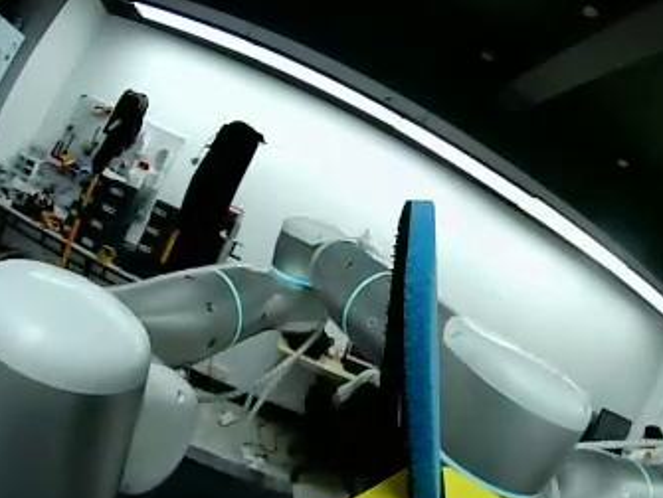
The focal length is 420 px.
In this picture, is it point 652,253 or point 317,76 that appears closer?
point 317,76

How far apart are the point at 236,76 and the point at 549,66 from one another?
2.35 m

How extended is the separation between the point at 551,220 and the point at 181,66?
3389mm

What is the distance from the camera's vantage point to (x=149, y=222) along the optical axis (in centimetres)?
270.6

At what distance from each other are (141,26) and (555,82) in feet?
11.12

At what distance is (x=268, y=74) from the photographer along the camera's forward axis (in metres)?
3.25

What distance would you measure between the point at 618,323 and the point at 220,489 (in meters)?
4.15

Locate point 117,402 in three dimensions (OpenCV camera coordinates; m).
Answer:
(-0.088, 0.055, 0.143)

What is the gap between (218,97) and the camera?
318.7 cm

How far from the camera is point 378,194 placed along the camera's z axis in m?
3.30

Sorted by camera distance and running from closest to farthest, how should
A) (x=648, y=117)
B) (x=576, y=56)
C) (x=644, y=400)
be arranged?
1. (x=576, y=56)
2. (x=648, y=117)
3. (x=644, y=400)

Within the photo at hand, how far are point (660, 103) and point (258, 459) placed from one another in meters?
3.60

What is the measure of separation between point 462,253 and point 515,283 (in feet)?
1.89

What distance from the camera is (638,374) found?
137.37 inches

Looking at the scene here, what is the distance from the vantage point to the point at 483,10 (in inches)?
94.79

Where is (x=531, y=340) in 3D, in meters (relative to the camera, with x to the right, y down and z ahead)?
(1.771, 0.806, 3.358)

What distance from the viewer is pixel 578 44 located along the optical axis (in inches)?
69.22

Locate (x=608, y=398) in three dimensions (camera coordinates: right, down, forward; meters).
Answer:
(2.831, 1.515, 3.431)

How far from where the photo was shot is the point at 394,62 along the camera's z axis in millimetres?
2958

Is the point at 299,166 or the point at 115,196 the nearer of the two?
the point at 115,196

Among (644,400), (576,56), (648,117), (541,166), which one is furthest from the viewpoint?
(644,400)

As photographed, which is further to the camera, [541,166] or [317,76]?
[541,166]

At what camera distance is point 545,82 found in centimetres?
227.9
